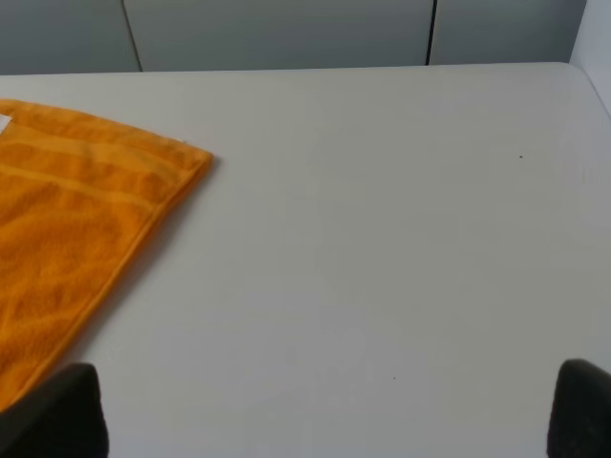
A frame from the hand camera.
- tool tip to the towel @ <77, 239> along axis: 34 centimetres
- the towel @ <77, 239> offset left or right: 18 centimetres to the left
